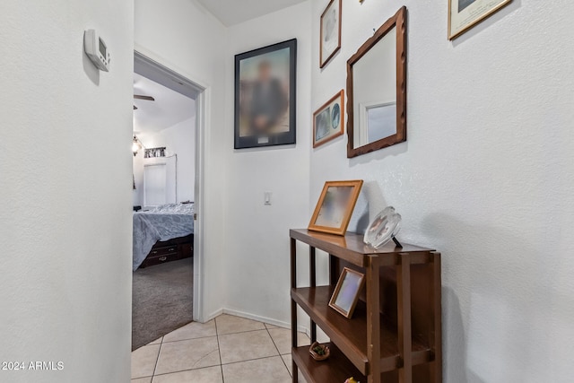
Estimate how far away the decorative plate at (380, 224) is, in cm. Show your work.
Edges: (394, 208), (366, 244)
Physical size: about 14.7 cm
Apparent size = sqrt((394 - 366)^2 + (244 - 208)^2) = 46 px
Focal length: about 270 px
Depth = focal length * physical size / apparent size = 270 * 14.7 / 46 = 86.3 cm
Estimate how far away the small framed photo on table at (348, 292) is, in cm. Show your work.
Edges: (355, 270), (338, 313)
Physical size: about 19.5 cm
Apparent size = sqrt((355 - 338)^2 + (313 - 270)^2) = 46 px
Depth = focal length * physical size / apparent size = 270 * 19.5 / 46 = 114.5 cm
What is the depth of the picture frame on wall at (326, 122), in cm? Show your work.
Edges: (343, 89), (313, 147)
Physical size: about 42.4 cm
Apparent size = sqrt((343 - 313)^2 + (147 - 89)^2) = 65 px
Depth = focal length * physical size / apparent size = 270 * 42.4 / 65 = 176.1 cm
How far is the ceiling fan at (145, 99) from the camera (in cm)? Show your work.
Edges: (133, 98), (154, 98)
Physical size: about 32.8 cm
Apparent size = 154 - 133 = 21 px
Depth = focal length * physical size / apparent size = 270 * 32.8 / 21 = 421.7 cm
